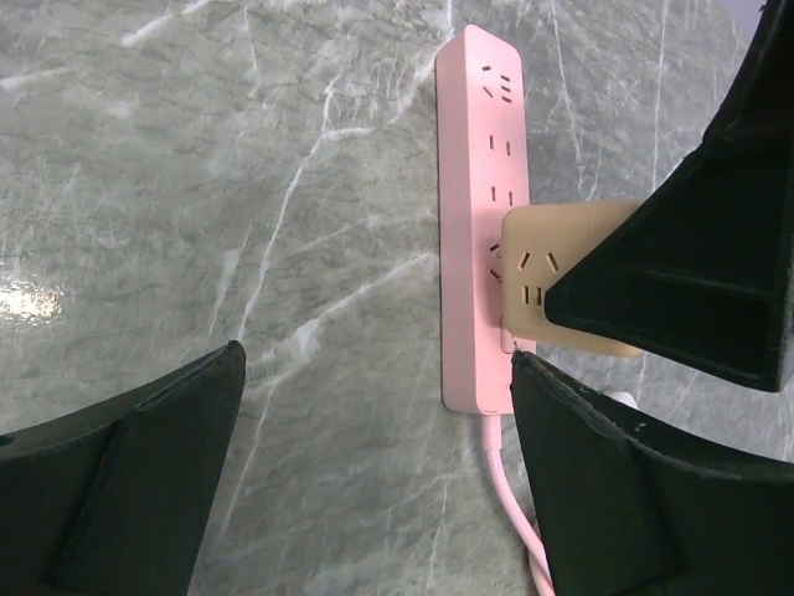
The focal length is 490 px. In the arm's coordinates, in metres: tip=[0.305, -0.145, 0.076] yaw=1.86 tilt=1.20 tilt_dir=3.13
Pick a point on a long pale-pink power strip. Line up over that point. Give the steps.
Long pale-pink power strip: pixel (484, 170)
Going straight down, the gripper lands at: (288, 370)
Offset right in the image ~ 0.083 m
Offset up in the image ~ 0.101 m
Image right, in the arm's axes = (cos(yaw), sin(yaw)) = (cos(1.86), sin(1.86)) = (-0.285, 0.958)
Image up, in the arm's axes = (-sin(yaw), cos(yaw)) = (-0.958, -0.285)
Move = offset right * image right + offset up * image up = 0.083 * (-0.285, 0.958) + 0.101 * (-0.958, -0.285) = (-0.120, 0.051) m
Goal = tip + move = (0.305, -0.145) + (-0.120, 0.051) = (0.185, -0.094) m
Length of the move = sqrt((-0.120)**2 + 0.051**2) = 0.130 m
Lined up to begin with (within 0.02 m)? 0.130 >= 0.02, so no
